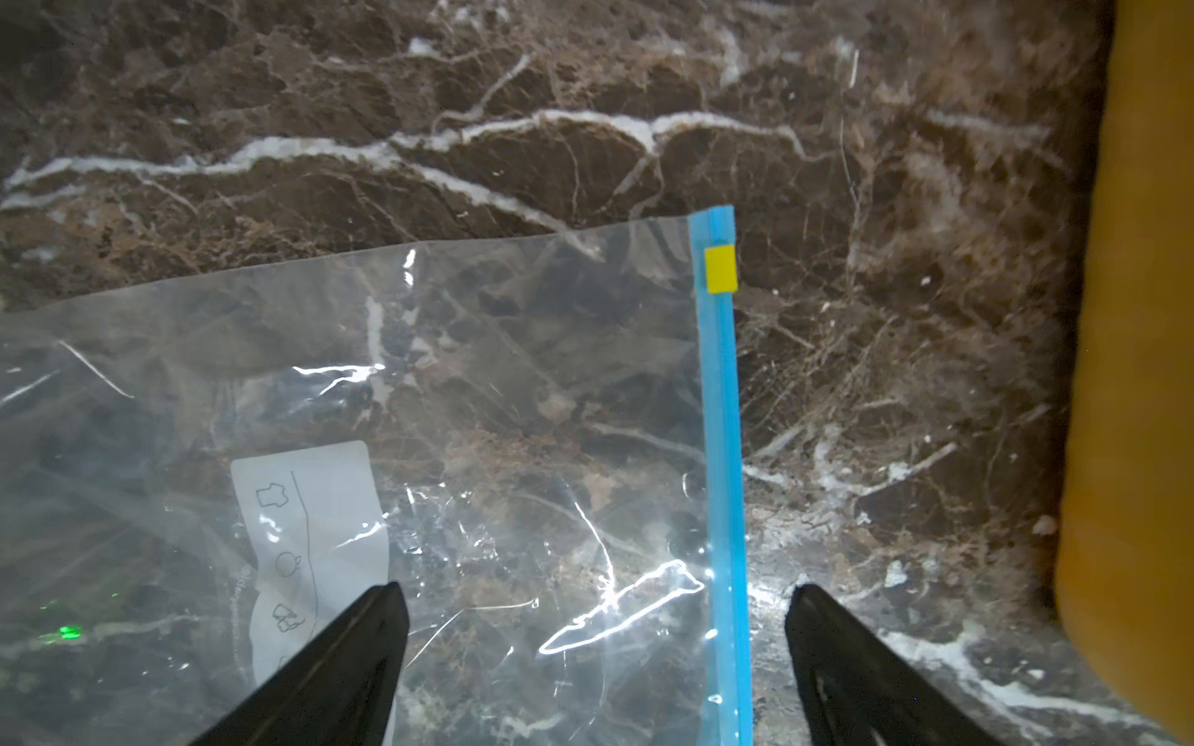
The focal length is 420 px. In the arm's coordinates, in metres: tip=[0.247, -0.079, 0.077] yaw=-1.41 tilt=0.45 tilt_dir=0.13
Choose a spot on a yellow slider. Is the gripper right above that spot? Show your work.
Yellow slider: at (720, 268)
Spot straight below the gripper: (589, 503)
Offset right in the image ≈ 0.041 m
Offset up in the image ≈ 0.080 m
Image right, in the arm's axes = (cos(yaw), sin(yaw)) = (cos(-1.41), sin(-1.41)) = (0.160, -0.987)
Image up, in the arm's axes = (-sin(yaw), cos(yaw)) = (0.987, 0.160)
Move = offset right × image right + offset up × image up = 0.041 × (0.160, -0.987) + 0.080 × (0.987, 0.160) = (0.086, -0.028) m
New position = tip + move = (0.247, -0.079) + (0.086, -0.028) = (0.333, -0.107) m
Length of the move = √(0.086² + (-0.028)²) = 0.090 m
Lined up (within 0.02 m)? 0.090 ≥ 0.02, so no
